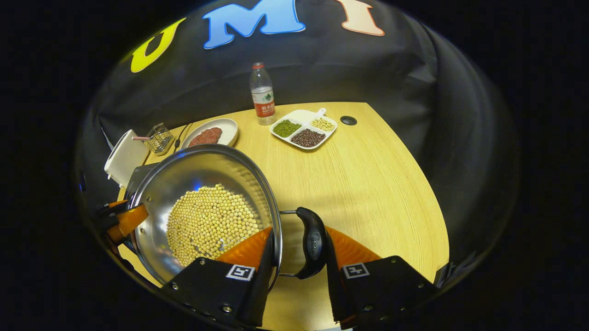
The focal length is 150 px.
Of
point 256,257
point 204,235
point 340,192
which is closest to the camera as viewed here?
point 256,257

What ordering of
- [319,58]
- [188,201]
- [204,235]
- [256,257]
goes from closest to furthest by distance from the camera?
[256,257], [204,235], [188,201], [319,58]

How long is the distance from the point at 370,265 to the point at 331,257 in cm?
3.0

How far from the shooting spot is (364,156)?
328mm

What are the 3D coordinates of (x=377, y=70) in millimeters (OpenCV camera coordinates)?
(309, -421, 369)

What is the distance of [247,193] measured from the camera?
0.198 m

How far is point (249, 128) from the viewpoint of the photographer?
1.452ft

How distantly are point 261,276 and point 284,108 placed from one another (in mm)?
546

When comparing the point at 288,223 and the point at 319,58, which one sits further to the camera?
the point at 319,58

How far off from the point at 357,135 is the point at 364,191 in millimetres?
196

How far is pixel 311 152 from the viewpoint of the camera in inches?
13.82

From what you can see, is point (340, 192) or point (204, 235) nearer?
point (204, 235)

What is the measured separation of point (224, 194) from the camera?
0.701 feet

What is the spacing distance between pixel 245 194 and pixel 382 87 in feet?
2.062

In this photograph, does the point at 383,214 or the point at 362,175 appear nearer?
the point at 383,214

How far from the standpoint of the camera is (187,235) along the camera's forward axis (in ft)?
0.540

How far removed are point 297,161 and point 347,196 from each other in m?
0.142

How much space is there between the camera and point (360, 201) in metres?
0.258

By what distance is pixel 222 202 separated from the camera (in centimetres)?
20.3

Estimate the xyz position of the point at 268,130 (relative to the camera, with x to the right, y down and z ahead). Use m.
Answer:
(-0.080, -0.133, 0.428)

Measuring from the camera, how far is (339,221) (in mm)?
237

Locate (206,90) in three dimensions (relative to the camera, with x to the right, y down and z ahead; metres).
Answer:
(-0.339, -0.340, 0.413)

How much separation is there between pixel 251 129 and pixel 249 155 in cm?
12.4
